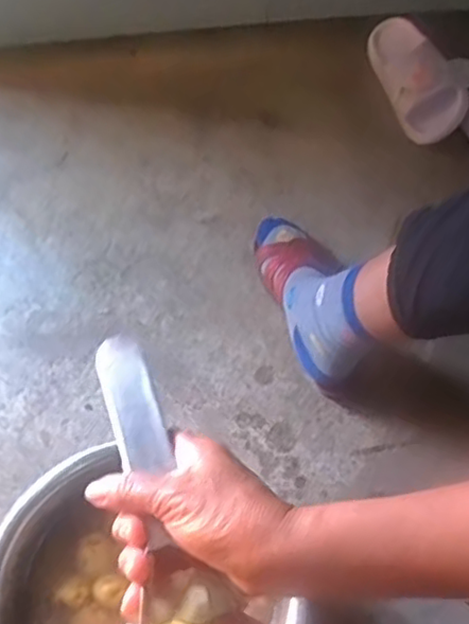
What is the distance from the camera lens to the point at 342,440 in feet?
2.43

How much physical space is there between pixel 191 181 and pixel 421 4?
1.844ft

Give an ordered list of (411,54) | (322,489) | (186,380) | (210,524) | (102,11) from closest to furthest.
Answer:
(210,524), (322,489), (186,380), (411,54), (102,11)

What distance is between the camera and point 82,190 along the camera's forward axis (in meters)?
0.93

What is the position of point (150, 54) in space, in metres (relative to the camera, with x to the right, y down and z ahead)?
(-0.114, -0.354, 1.016)

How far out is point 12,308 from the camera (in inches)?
33.11

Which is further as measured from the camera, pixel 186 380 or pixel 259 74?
pixel 259 74

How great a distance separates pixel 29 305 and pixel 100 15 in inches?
18.19

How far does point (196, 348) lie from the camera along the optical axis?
81.6 cm

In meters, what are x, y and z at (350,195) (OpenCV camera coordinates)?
(0.159, -0.153, 0.917)

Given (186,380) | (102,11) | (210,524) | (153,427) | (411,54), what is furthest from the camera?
(102,11)

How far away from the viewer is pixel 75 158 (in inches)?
37.47

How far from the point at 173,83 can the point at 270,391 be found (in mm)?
473

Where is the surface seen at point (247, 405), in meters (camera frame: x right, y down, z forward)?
(0.016, 0.111, 0.770)

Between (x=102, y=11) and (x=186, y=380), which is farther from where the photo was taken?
(x=102, y=11)

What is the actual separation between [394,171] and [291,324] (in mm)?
315

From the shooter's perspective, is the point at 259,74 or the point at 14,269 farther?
the point at 259,74

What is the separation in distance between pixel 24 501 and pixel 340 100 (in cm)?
67.6

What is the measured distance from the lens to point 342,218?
900 millimetres

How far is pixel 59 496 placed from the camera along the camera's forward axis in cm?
66.8

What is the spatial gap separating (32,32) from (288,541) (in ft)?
3.07

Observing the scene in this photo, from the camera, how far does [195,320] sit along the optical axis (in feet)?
2.73

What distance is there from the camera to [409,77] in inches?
36.41
